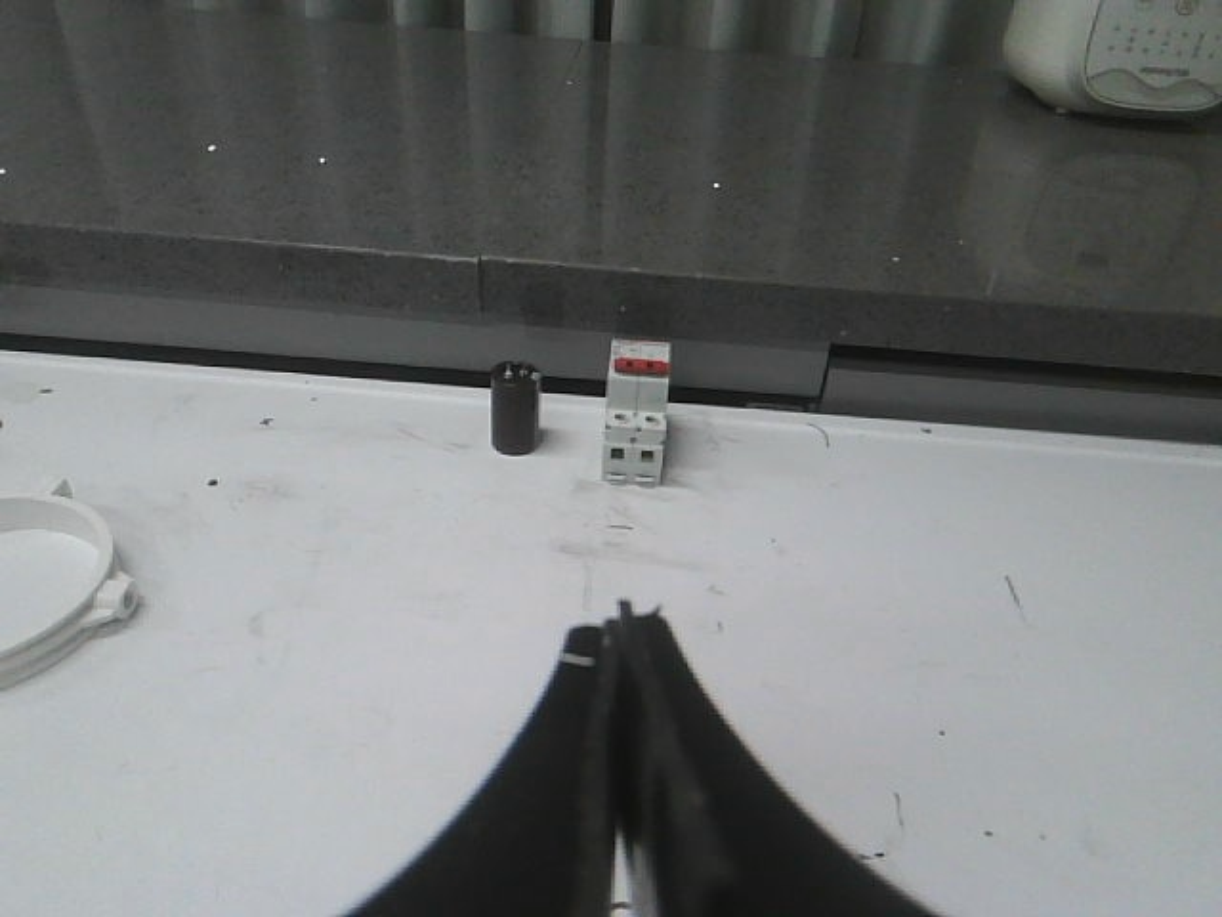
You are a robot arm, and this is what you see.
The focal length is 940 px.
(1) Can you tell me if the breaker at <638, 371> is too wide for a gripper that opens to 0.56 in?
Solution: Yep.
(2) How must the cylinder at <516, 381> translate in the camera frame (left/right, up/down, forward/back) to arrive where the breaker at <638, 371> is? In inches, please. Roughly is fine.
Solution: 3 right, 0 up, 1 back
